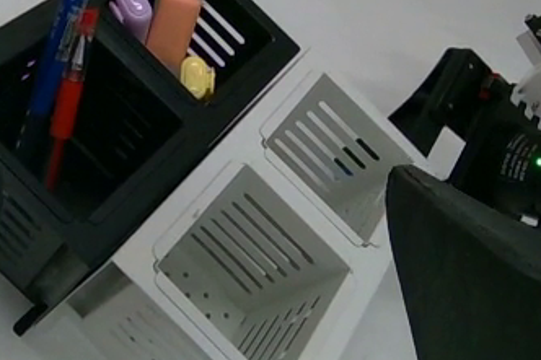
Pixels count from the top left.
From the camera's view, does the black box at [145, 132] sit to the right or to the left of the red pen at [62, 124]?
right
which direction does the black box at [145, 132] need to be dragged to reach the blue pen at [51, 65], right or left?
left
In the image, does the blue pen at [51, 65] appear up or down from the black box at [145, 132]?
up
